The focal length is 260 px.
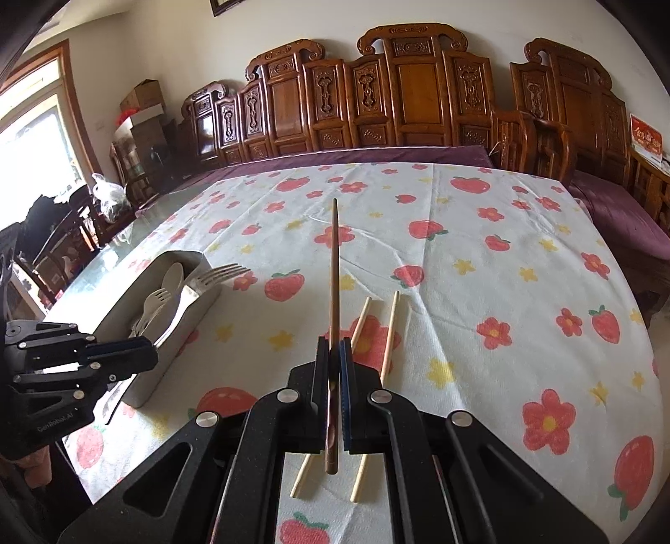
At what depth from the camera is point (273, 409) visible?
72 mm

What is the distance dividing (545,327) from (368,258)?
214mm

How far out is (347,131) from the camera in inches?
43.70

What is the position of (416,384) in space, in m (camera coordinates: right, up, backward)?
(0.065, -0.079, -0.182)

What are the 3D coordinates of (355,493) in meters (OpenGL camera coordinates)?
(0.015, -0.139, -0.127)

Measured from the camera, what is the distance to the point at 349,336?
9.03 inches

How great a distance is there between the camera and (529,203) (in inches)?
13.25

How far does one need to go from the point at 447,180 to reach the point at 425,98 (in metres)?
0.788

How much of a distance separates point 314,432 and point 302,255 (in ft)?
0.924

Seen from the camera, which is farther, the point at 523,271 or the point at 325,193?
the point at 325,193

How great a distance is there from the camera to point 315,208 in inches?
17.08

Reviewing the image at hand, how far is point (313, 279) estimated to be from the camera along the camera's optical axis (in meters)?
0.296

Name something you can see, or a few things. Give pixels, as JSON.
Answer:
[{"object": "dark chopstick", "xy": [334, 285]}]

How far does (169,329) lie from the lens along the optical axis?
23.7 cm

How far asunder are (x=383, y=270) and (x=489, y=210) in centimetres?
21.7

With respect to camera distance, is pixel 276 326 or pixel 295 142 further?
pixel 295 142

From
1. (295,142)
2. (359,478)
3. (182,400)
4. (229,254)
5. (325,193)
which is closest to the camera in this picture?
(359,478)

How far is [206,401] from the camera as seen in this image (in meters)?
0.200
